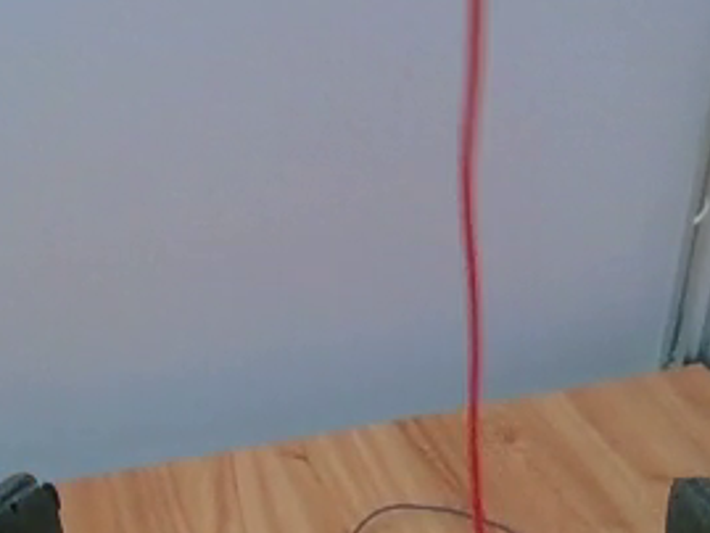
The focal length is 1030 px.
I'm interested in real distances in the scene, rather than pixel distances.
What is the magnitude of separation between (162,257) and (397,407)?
0.187 metres

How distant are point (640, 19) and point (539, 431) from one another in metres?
0.243

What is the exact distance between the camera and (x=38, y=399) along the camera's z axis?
583 millimetres

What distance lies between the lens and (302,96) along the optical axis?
55.6 cm

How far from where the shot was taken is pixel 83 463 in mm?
606

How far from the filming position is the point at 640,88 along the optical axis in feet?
2.018

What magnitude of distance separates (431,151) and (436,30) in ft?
0.222

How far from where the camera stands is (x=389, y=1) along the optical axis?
0.549 m

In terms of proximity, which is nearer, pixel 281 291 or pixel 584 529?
pixel 584 529

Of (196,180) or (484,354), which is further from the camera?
(484,354)

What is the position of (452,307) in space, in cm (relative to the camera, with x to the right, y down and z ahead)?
(6.1, 2.7, 64.2)

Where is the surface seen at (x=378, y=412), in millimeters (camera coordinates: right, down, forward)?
(15, 95, 656)

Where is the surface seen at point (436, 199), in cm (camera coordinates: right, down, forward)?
(4.8, -3.8, 60.6)

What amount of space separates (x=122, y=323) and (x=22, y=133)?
0.119m

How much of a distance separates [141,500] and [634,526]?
26.4 centimetres

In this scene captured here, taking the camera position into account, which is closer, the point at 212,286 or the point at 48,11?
the point at 48,11

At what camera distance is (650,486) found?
555 mm

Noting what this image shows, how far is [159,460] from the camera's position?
61.9cm

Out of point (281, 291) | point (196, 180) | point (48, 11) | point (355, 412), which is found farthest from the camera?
point (355, 412)

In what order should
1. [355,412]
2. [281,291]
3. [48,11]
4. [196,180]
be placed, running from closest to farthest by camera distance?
[48,11] → [196,180] → [281,291] → [355,412]

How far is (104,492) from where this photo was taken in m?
0.554

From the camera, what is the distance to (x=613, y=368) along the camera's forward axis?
70.1 cm

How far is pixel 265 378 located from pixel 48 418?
128 millimetres
